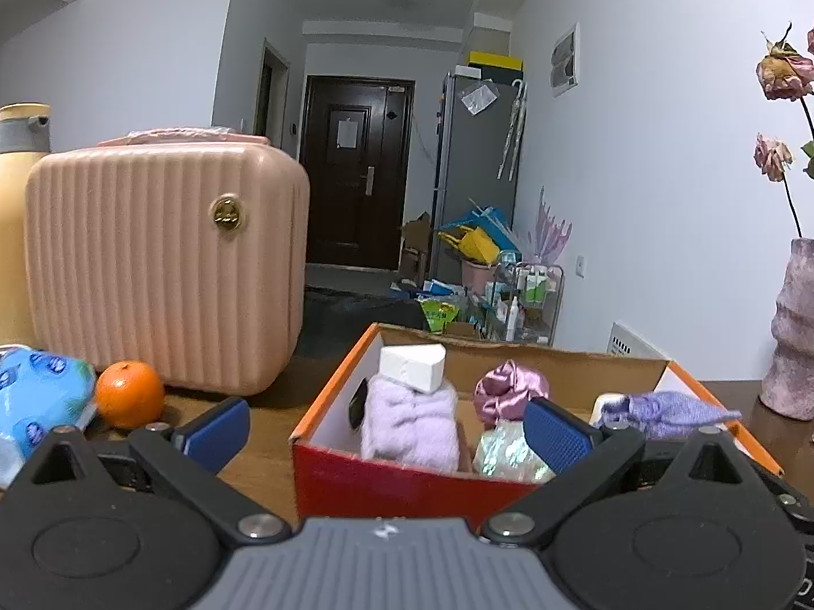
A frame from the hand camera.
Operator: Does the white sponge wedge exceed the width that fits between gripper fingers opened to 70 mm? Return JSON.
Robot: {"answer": false}
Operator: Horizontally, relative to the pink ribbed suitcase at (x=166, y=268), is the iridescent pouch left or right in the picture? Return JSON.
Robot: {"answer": "right"}
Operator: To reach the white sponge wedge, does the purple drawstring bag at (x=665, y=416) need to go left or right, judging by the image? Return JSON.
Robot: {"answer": "left"}
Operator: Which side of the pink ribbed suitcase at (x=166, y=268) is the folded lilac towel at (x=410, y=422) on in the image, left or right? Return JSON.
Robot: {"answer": "right"}
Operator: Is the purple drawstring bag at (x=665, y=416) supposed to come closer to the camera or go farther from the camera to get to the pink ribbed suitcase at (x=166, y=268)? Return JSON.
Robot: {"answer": "farther"}
